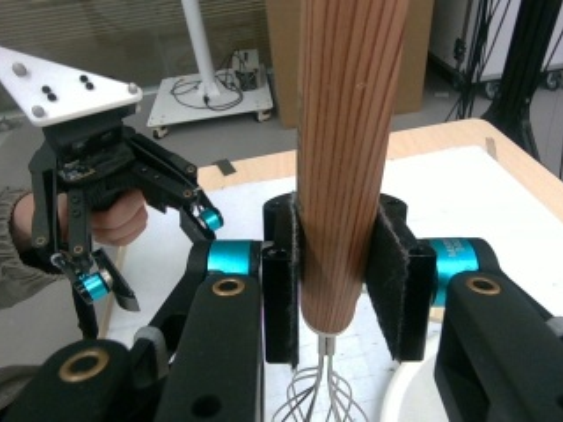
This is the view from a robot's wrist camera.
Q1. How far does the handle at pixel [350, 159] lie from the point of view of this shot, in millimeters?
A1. Approximately 75 mm.

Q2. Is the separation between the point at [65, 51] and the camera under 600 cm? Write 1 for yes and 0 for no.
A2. 1

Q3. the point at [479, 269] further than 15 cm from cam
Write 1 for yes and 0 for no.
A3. 0

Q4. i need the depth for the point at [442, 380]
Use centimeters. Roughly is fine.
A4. Approximately 7 cm.

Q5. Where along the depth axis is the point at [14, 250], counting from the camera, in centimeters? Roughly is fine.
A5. Approximately 32 cm.

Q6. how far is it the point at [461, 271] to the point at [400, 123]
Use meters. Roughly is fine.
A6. Approximately 1.95 m.

